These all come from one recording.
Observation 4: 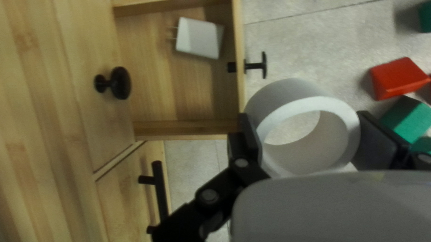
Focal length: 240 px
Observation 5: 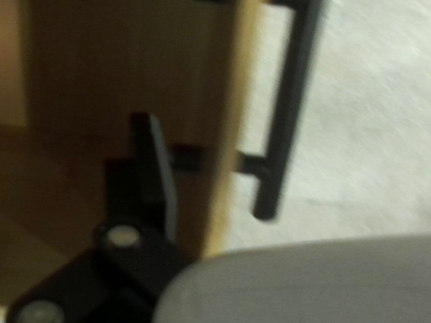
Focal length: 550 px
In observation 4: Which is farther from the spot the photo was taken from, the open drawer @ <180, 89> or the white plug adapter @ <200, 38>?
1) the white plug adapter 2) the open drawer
2) the open drawer
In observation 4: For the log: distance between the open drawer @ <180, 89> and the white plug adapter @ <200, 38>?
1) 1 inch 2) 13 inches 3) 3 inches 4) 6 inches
3) 3 inches
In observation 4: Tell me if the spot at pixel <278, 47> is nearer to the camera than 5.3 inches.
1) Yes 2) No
2) No
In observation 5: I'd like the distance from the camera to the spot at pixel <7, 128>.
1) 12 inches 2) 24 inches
1) 12 inches
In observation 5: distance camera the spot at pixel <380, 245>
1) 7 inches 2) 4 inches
2) 4 inches
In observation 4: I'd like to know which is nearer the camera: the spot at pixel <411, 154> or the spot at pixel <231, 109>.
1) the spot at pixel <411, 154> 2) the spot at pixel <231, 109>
1) the spot at pixel <411, 154>
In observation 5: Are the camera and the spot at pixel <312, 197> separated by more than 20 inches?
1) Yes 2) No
2) No
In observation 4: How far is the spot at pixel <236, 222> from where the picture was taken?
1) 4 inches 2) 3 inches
2) 3 inches
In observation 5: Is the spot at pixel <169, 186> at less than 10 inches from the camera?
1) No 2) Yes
2) Yes
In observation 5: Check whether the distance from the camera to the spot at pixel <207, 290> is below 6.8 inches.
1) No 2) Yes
2) Yes
